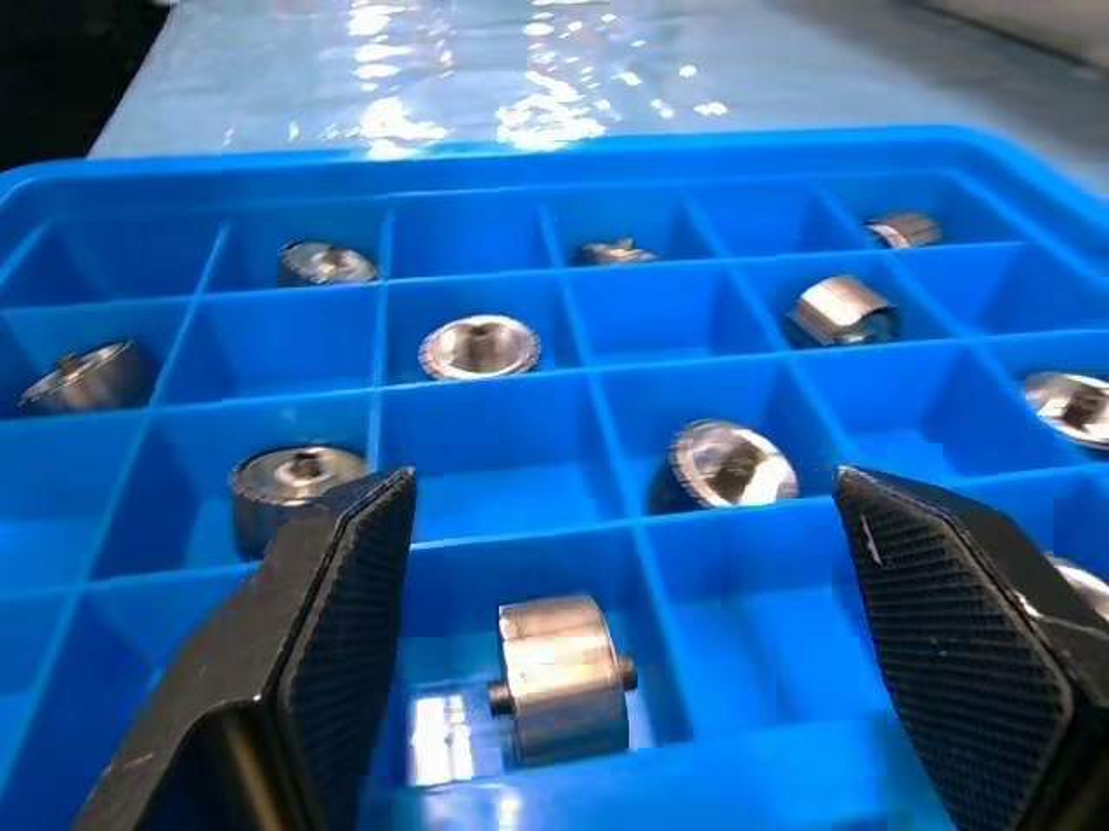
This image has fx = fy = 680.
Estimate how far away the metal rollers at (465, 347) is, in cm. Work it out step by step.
Actual span: about 3.5 cm
Opposite edges: (420, 347), (539, 347)
Apparent span = 539 - 420 = 119 px
Depth = focal length * actual span / apparent span = 680 * 3.5 / 119 = 20.0 cm
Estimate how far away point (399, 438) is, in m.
0.176
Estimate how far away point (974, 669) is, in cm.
7.0
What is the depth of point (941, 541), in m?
0.076
